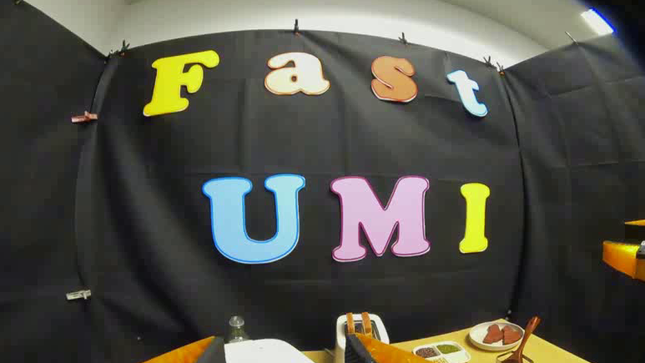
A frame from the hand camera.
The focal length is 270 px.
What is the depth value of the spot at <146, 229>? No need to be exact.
Approx. 716 mm.
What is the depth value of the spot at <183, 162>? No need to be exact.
Approx. 790 mm.
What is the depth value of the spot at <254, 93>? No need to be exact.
Approx. 882 mm.
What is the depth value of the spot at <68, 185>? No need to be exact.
Approx. 622 mm.
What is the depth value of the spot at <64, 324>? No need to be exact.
Approx. 429 mm.
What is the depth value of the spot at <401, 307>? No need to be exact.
Approx. 801 mm.
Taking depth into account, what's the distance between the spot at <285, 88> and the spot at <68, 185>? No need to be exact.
Approx. 880 mm.
